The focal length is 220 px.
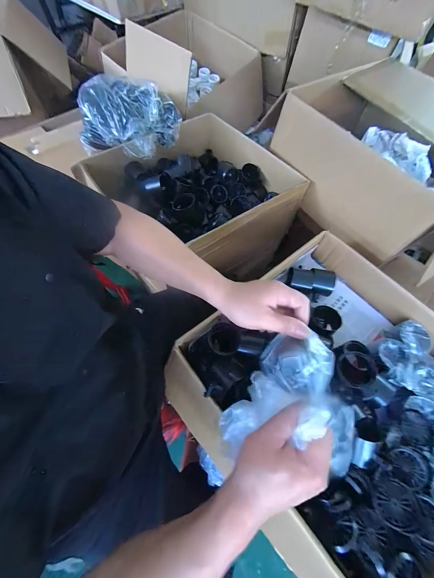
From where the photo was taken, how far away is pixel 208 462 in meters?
0.49

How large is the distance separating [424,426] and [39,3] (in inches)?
104.36

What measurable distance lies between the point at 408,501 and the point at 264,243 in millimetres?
594

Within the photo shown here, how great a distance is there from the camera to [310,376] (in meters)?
0.25

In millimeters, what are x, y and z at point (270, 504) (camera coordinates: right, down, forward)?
(50, 203, 207)

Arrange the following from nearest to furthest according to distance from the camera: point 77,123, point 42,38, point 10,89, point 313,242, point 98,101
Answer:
point 313,242
point 98,101
point 77,123
point 10,89
point 42,38

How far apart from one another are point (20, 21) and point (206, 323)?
5.578 ft

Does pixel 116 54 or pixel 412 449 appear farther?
pixel 116 54

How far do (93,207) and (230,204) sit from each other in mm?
437

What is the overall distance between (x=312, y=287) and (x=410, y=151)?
0.46 meters

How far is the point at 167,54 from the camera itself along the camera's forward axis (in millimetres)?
736

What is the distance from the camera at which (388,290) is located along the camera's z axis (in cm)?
47.8

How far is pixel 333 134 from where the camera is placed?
1.720ft

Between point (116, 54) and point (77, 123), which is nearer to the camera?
point (77, 123)

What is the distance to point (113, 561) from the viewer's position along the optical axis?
8.80 inches

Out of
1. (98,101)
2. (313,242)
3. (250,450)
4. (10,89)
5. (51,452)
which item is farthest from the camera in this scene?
(10,89)

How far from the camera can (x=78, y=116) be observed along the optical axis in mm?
751

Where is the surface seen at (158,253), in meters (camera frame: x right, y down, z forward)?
(-0.088, -0.053, 0.330)

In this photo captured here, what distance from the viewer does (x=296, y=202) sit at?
65.3 cm

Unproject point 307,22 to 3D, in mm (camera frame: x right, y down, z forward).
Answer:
(356, -1051, 866)

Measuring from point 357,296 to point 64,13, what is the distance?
2.36 meters

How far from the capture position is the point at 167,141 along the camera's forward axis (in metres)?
0.66

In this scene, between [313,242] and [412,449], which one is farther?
[313,242]
